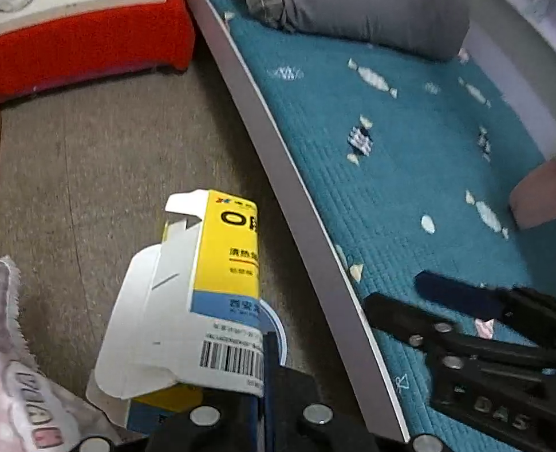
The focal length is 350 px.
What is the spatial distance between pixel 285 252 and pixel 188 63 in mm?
849

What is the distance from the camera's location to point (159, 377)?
0.09 m

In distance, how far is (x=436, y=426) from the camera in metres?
0.53

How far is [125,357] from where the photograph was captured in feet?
0.32

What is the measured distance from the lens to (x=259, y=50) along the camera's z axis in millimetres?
863

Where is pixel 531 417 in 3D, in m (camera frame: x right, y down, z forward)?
(0.089, 0.062, 0.083)

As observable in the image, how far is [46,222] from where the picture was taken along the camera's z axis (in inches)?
35.86

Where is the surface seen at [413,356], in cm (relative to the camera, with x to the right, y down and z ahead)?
(25.6, 23.6, 59.2)

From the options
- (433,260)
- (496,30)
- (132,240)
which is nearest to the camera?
(433,260)

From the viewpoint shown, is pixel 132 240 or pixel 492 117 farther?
pixel 492 117

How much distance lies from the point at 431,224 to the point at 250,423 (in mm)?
768

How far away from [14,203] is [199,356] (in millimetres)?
1158

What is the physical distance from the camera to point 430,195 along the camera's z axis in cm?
80.0

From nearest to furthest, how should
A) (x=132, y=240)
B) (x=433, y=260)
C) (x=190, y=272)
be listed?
1. (x=190, y=272)
2. (x=433, y=260)
3. (x=132, y=240)

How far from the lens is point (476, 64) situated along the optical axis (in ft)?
4.41

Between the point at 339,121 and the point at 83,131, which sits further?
the point at 83,131

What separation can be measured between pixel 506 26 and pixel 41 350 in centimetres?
215.5

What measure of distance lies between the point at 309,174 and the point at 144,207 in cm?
56.9

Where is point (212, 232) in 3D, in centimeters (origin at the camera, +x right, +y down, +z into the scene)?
(-2.5, 0.2, 13.3)

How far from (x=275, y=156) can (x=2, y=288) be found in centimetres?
62.9

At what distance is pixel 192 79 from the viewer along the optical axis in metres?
1.33

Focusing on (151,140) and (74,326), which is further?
(151,140)

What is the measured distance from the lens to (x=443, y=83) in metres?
1.12
